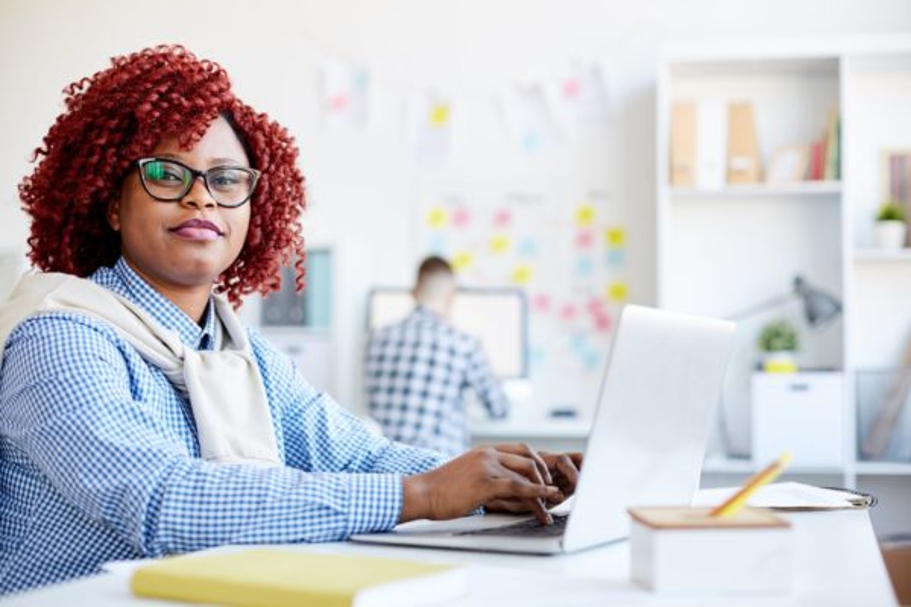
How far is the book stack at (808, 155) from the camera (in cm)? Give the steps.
Edges: (834, 107), (834, 180)
Actual span: about 25.8 cm
Span in the image = 180 - 107 = 73 px
Focal length: about 1350 px
Depth = focal length * actual span / span in the image = 1350 * 25.8 / 73 = 477.1 cm
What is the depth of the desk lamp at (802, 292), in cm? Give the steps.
Edges: (741, 310), (838, 316)
Actual span: about 34.0 cm
Span in the image = sqrt((838 - 741)^2 + (316 - 310)^2) = 97 px
Depth = focal length * actual span / span in the image = 1350 * 34.0 / 97 = 473.2 cm
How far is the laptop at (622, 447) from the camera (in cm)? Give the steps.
Edges: (353, 538), (733, 324)
Actual span: about 44.7 cm
Span in the image = sqrt((733 - 353)^2 + (538 - 324)^2) = 436 px
Depth = focal length * actual span / span in the image = 1350 * 44.7 / 436 = 138.4 cm
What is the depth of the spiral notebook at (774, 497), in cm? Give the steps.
Edges: (694, 498), (875, 498)
Actual span: about 24.2 cm
Span in the image = 875 - 694 = 181 px
Depth = focal length * actual span / span in the image = 1350 * 24.2 / 181 = 180.5 cm
